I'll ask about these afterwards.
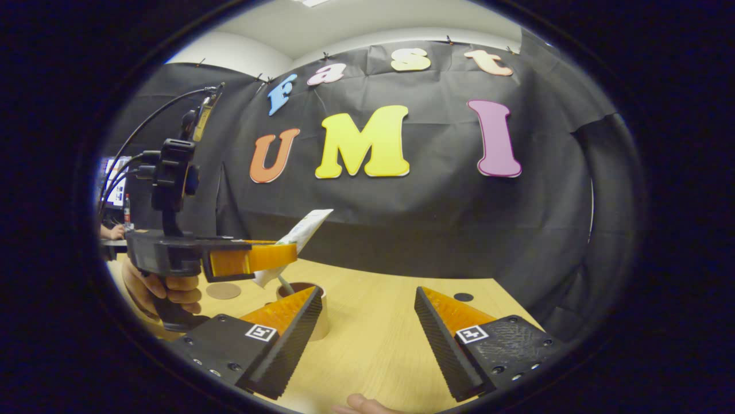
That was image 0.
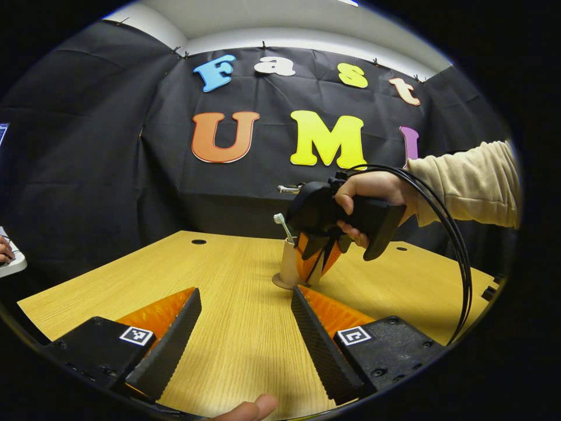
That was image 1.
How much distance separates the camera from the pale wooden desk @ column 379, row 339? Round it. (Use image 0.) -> About 0.24 m.
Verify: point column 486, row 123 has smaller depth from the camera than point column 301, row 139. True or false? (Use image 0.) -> True.
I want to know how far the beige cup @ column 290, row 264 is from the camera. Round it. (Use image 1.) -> About 0.34 m.
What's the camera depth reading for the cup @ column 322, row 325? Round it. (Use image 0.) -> About 0.24 m.
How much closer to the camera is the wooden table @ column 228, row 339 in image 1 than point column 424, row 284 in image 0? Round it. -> 0.31 m.
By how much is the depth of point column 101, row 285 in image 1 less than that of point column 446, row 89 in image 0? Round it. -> 0.31 m.
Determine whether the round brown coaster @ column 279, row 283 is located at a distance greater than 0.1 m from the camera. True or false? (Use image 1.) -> True.
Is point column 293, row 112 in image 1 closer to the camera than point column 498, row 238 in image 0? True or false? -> False.
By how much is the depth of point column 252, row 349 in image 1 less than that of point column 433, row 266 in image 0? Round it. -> 0.38 m.
